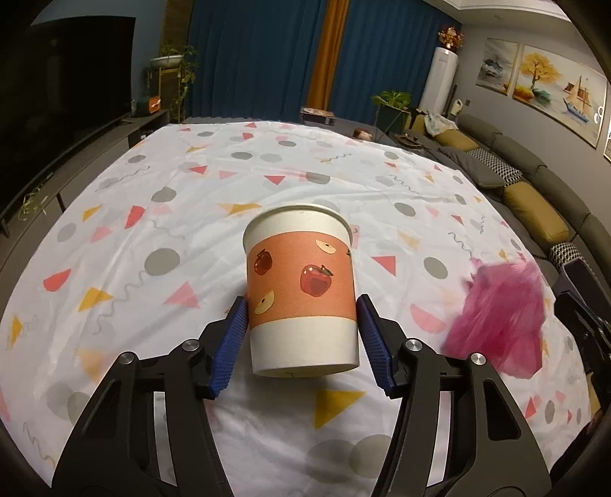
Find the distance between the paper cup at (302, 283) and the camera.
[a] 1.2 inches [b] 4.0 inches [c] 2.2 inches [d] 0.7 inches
b
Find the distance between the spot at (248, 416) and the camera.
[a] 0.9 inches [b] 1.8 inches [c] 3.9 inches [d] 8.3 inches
c
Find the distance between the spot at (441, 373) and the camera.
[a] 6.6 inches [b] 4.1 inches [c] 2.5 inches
c
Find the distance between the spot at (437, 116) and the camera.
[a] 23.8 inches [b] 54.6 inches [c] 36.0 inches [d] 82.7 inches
d
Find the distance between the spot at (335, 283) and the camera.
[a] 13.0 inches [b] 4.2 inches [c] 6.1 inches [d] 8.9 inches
b
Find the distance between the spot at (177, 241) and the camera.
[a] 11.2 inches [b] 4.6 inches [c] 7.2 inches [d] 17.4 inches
c
